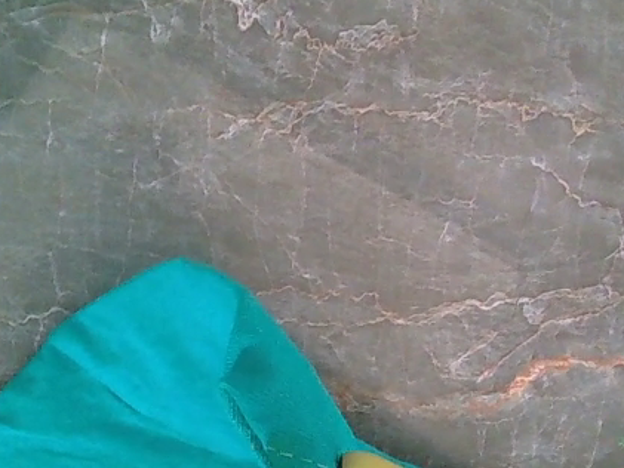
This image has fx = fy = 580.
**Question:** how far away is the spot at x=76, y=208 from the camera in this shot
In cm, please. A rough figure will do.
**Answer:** 17 centimetres.

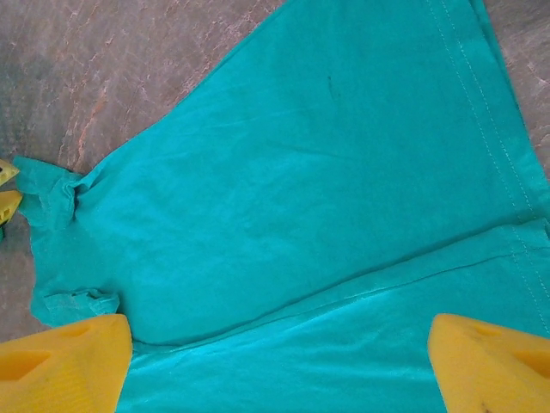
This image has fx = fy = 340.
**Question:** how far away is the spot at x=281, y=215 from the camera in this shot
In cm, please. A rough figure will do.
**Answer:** 25 centimetres.

